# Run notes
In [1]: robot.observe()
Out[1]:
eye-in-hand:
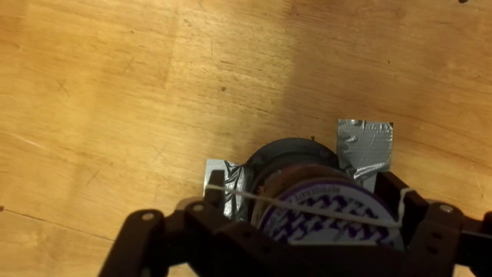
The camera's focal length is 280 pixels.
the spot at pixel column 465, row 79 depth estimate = 25.0cm
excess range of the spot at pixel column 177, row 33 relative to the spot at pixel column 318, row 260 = 17.3cm
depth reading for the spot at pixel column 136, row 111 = 26.5cm
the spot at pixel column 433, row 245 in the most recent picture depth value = 8.6cm
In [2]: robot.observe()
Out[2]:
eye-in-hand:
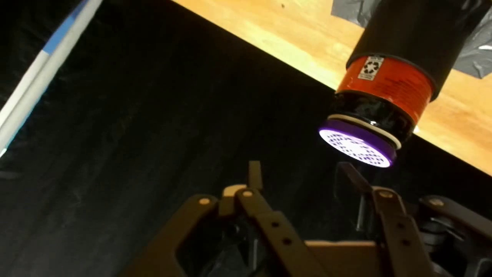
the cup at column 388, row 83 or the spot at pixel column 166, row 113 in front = the cup at column 388, row 83
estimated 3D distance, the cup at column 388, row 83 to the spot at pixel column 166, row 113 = 60.0cm
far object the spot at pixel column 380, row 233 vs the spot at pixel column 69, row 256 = the spot at pixel column 69, row 256
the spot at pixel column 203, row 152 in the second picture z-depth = 71.7cm
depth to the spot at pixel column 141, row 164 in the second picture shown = 71.5cm
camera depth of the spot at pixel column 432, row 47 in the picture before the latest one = 25.0cm
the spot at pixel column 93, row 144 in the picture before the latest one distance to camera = 26.8cm
